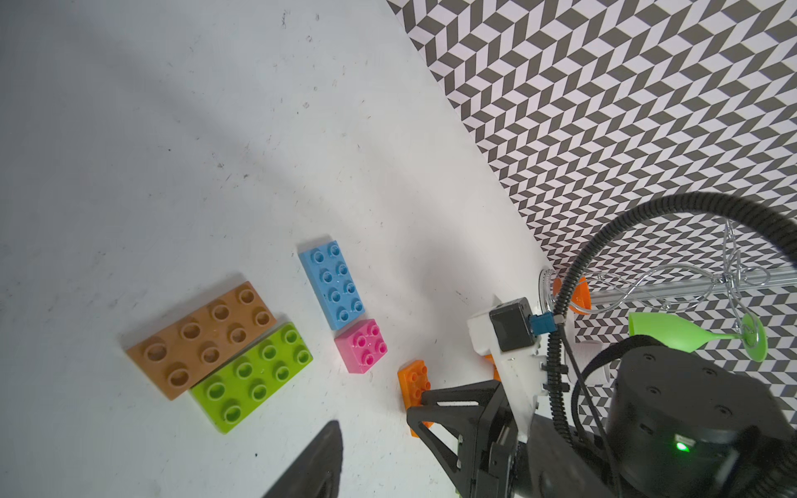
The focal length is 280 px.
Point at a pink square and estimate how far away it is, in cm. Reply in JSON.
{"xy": [361, 345], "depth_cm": 23.4}
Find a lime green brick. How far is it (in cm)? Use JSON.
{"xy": [247, 381], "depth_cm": 17.9}
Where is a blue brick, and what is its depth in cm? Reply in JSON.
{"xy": [325, 265], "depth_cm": 23.5}
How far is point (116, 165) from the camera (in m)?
0.157
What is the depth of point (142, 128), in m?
0.168
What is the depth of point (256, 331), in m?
0.188
